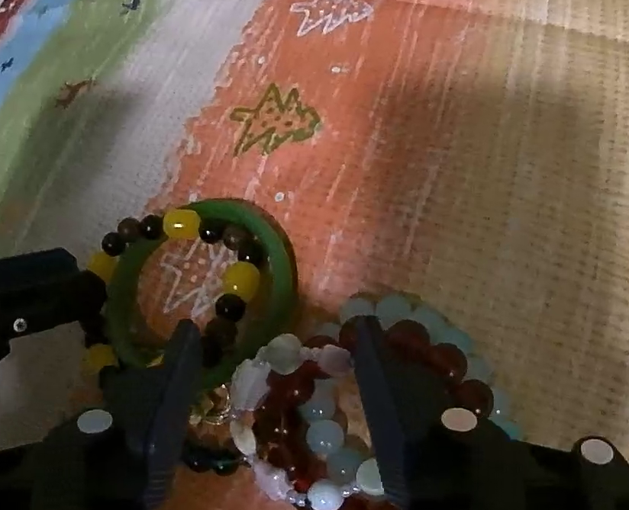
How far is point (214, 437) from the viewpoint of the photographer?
153mm

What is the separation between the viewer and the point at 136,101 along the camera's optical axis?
0.222 meters

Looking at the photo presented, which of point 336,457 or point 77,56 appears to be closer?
point 336,457

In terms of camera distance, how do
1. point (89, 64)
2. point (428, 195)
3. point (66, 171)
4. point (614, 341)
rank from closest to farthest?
point (614, 341) → point (428, 195) → point (66, 171) → point (89, 64)

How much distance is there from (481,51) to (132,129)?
16.7cm

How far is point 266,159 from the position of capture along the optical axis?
18.4 centimetres

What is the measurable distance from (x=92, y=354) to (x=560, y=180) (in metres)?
0.179

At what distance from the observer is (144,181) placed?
0.200m

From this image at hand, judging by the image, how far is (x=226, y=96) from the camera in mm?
203

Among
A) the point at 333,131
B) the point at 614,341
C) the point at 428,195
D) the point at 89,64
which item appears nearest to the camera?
the point at 614,341

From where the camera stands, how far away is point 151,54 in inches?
9.15

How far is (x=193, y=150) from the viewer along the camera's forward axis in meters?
0.198

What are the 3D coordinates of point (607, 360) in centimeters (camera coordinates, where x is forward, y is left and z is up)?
(12.3, -9.1, -3.4)

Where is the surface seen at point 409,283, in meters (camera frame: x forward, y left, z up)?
(0.151, -0.031, -0.009)

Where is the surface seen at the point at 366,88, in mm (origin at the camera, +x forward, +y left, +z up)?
(182, -22, 68)

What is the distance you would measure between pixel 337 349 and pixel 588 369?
0.259 ft

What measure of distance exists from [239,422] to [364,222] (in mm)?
79

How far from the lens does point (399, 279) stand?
0.499 feet

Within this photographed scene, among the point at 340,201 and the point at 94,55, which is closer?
the point at 340,201

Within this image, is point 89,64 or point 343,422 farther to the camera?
point 89,64

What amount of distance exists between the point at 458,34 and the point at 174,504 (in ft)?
0.712

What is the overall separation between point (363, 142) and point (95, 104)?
0.516 ft

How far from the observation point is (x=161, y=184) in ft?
0.643
